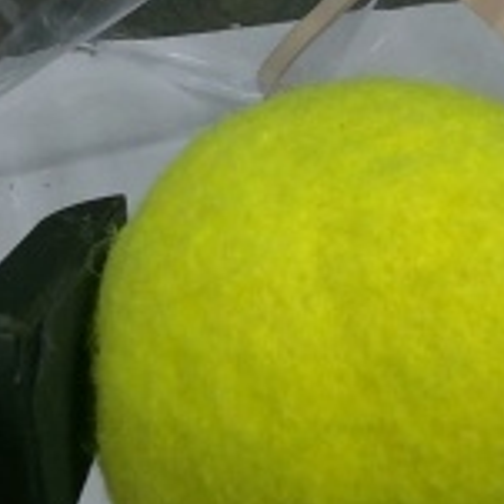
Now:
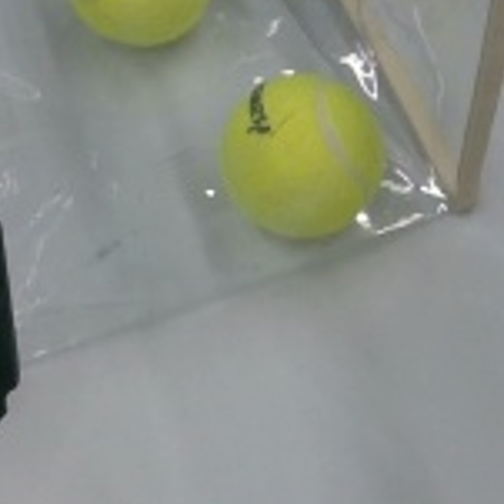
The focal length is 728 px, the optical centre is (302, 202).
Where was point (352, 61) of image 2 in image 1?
hidden
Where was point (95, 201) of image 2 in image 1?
hidden
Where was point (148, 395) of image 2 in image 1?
out of view
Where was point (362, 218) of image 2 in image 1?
out of view
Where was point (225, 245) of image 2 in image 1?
out of view
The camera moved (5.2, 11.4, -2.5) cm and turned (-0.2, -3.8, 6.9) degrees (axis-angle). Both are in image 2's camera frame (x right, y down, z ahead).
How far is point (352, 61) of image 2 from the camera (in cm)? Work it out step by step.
Match in image 1: hidden, so can't triangulate
Estimated depth ≈ 36.3 cm
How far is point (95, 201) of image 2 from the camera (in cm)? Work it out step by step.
Match in image 1: hidden, so can't triangulate
Estimated depth ≈ 32.1 cm
